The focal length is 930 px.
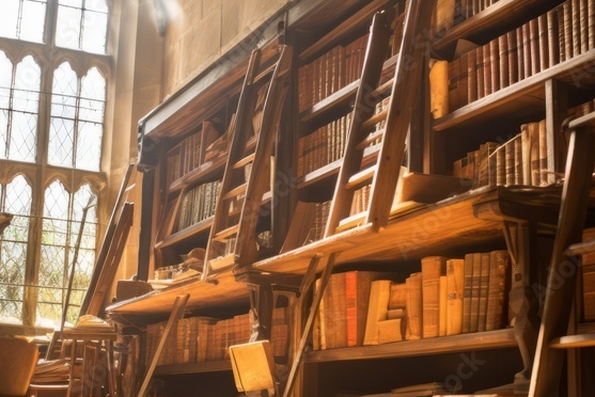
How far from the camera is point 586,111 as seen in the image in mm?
3711

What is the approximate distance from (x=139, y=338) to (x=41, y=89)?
5.11 m

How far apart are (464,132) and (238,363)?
5.38ft

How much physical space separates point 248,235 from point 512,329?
1905 mm

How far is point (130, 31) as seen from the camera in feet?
39.3

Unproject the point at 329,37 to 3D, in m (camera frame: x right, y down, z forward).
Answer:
(0.19, -0.96, 5.58)

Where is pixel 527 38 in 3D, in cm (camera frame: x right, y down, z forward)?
(100, -69, 403)

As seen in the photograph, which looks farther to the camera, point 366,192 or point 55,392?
point 55,392

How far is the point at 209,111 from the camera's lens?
23.8ft

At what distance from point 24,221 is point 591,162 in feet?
30.0

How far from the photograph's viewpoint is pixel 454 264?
4.04 meters

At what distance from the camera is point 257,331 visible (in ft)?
17.2

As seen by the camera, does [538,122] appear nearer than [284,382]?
Yes

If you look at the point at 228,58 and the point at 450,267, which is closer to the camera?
the point at 450,267

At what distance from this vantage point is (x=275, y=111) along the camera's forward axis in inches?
222

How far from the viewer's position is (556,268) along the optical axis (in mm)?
2878

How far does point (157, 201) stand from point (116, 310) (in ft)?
4.05

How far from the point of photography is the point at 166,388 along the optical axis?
7.53 m

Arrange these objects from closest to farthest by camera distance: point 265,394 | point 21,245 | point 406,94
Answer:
point 406,94, point 265,394, point 21,245

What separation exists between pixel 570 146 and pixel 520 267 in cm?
67

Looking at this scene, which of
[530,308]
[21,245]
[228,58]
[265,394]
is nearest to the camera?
[530,308]

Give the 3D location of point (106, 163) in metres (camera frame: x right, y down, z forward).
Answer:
(-2.37, -0.43, 11.70)

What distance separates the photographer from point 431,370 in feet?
16.6
